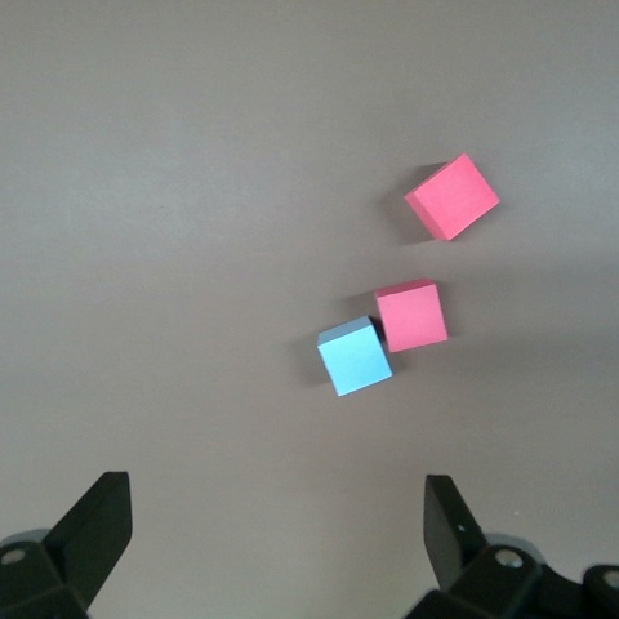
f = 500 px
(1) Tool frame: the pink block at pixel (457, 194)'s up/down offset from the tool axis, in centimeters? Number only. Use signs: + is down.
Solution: -15.1
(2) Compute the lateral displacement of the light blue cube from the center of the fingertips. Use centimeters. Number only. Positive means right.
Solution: 5.4
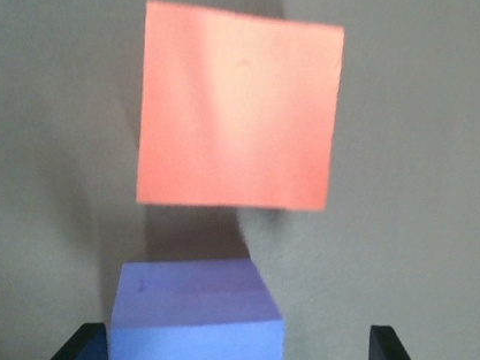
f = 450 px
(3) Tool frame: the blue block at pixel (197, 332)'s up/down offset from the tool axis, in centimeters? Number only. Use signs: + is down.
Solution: -1.3
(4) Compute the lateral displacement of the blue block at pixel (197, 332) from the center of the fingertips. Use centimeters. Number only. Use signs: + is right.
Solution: -1.3
